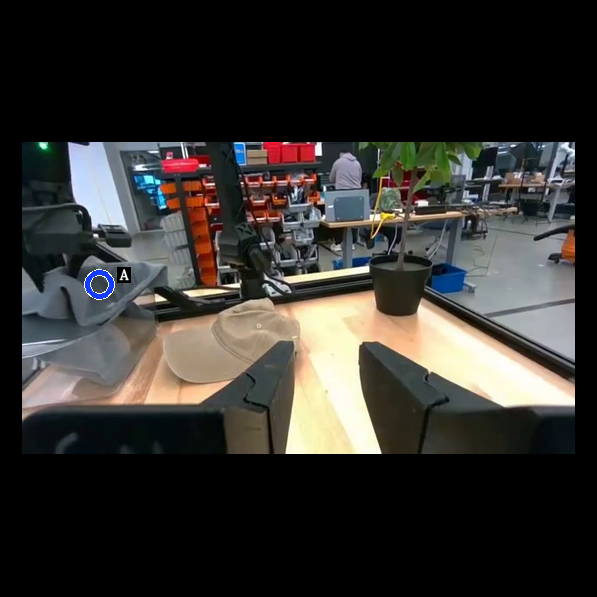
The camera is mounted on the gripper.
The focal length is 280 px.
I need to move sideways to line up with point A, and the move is 29.9 cm to the left.
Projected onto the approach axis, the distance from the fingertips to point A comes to 28.6 cm.
